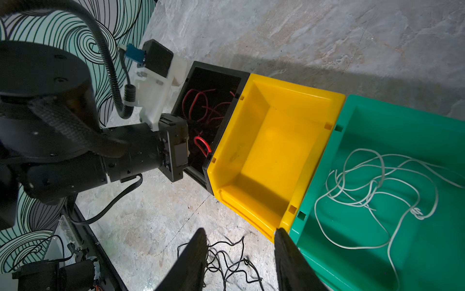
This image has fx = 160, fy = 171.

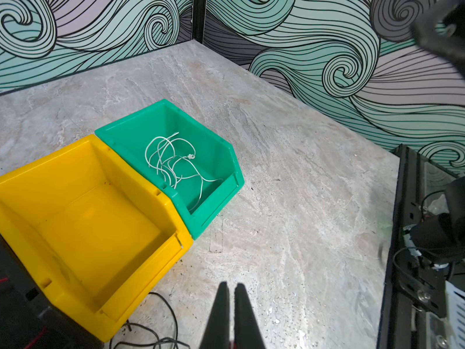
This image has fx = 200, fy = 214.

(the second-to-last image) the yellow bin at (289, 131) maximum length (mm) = 179
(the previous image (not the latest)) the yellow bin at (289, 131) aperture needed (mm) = 118
